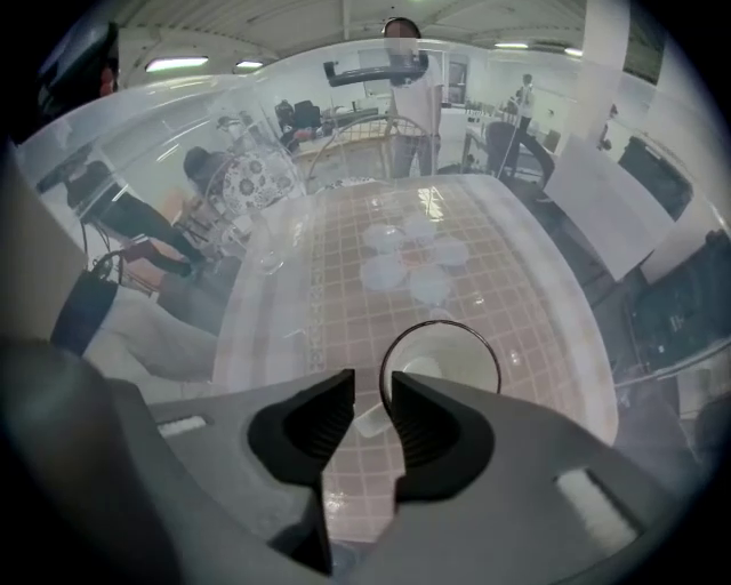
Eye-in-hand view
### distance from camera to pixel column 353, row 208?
It's 35.0 cm away.

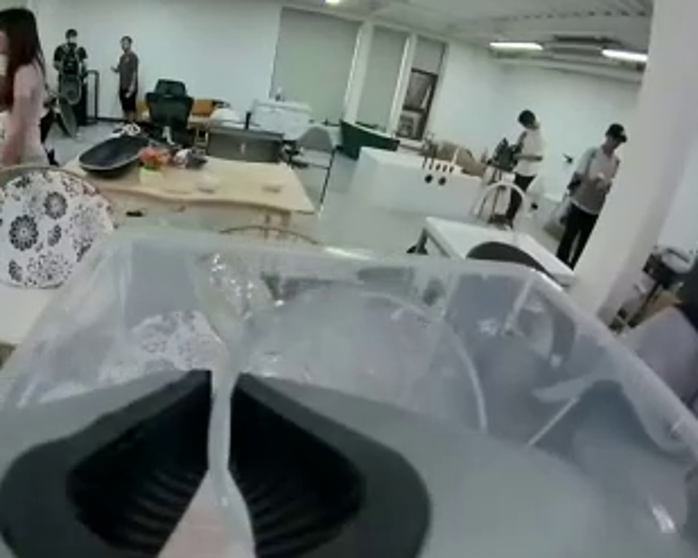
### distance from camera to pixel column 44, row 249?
It's 68.3 cm away.

